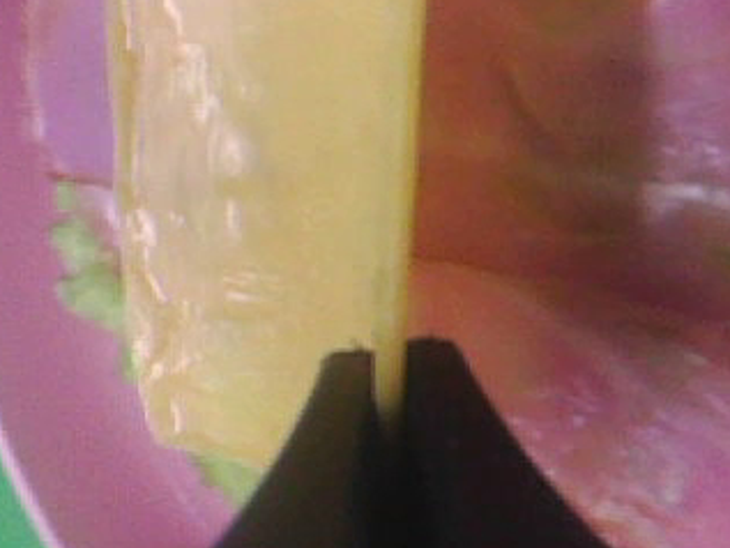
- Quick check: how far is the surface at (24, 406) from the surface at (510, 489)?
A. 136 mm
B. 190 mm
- A.
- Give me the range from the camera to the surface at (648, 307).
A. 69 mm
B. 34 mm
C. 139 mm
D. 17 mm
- C.
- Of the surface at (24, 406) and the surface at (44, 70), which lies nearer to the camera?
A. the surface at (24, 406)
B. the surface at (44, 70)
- B.
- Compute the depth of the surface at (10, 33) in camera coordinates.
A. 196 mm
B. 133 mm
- A.
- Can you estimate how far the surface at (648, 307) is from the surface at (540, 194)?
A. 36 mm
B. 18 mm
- B.
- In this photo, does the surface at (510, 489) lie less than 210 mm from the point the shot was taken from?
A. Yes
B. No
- A.
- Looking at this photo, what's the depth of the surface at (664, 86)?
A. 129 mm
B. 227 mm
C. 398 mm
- A.
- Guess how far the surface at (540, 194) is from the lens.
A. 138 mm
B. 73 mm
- A.
